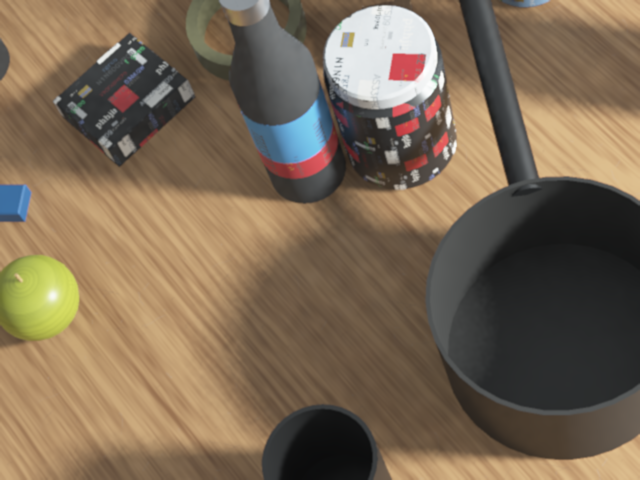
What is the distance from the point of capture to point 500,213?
1.017m

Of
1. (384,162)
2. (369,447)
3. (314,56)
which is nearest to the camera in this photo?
(369,447)

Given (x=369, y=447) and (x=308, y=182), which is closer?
(x=369, y=447)

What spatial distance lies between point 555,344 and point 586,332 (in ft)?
0.076

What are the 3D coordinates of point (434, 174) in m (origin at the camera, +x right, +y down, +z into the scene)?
(0.086, -0.049, 1.107)

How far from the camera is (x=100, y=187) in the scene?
116.8cm

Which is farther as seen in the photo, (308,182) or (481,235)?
(308,182)

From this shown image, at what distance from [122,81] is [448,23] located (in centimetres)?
26.4

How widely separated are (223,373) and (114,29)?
33.3 centimetres

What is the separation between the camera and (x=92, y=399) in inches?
42.74

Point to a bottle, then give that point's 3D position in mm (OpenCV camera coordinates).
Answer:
[283, 104], at (-25, -92, 1006)

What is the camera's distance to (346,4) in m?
1.206

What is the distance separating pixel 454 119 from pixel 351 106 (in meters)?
0.138

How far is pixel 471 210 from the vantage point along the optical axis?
99.3 cm

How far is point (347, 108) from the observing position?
102.9 centimetres

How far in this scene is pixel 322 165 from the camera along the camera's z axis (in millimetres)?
1090

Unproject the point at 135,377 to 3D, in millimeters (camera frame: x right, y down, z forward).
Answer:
(-136, 101, 1087)

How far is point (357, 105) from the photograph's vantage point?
102.0cm
